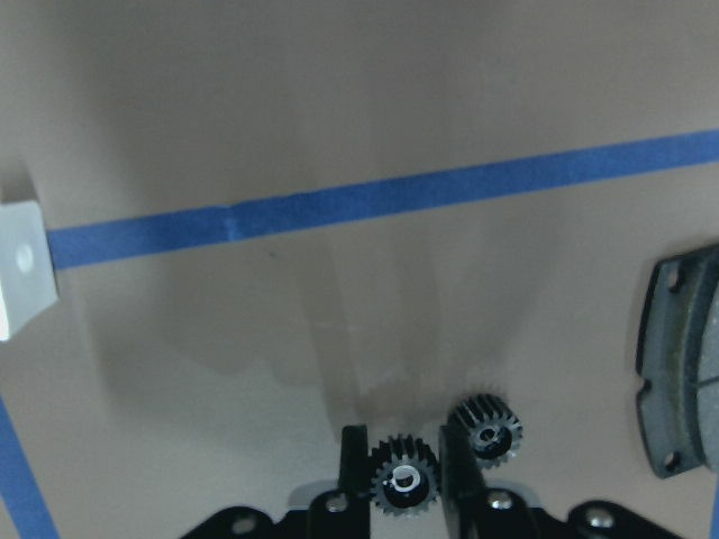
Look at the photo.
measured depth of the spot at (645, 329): 17 cm.
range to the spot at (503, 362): 16 cm.
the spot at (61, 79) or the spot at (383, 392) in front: The spot at (61, 79).
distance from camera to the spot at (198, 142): 12 cm.
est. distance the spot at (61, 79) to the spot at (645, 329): 18 cm.
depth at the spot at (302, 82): 12 cm.
